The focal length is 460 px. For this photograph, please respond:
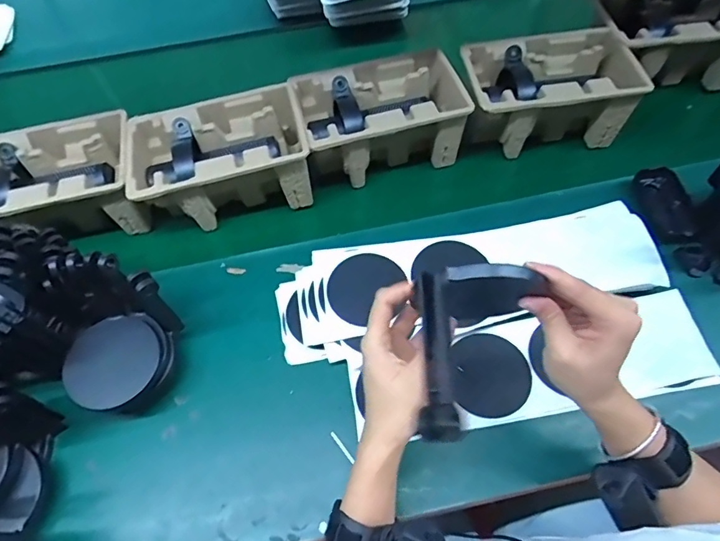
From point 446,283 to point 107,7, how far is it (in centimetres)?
136.0

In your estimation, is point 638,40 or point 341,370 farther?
point 638,40

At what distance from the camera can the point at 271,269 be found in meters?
0.60

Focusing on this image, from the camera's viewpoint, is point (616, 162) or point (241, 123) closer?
point (241, 123)

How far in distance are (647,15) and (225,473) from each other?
2.774 feet

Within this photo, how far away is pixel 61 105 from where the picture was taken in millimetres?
1293

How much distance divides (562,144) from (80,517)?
0.78 m

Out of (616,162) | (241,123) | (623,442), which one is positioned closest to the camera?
(623,442)

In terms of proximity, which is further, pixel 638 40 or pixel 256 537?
pixel 638 40

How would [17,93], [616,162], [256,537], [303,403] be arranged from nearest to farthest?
1. [256,537]
2. [303,403]
3. [616,162]
4. [17,93]

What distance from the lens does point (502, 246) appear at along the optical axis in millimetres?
597

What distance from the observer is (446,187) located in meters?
0.70

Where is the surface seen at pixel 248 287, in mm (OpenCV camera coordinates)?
(-143, 22, 594)

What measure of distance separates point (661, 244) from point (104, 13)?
137.6 centimetres

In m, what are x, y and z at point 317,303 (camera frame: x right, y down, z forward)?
(-0.049, 0.039, 0.544)

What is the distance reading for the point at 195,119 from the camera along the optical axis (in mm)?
627

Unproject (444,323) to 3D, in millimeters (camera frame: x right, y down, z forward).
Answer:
(55, 34, 301)

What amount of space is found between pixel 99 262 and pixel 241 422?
22.5 centimetres

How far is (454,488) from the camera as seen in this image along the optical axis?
0.47 meters

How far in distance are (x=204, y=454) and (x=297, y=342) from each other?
153mm

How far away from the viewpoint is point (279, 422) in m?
0.51

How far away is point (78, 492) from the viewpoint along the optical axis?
483 mm

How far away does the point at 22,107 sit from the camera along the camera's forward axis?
4.157 ft
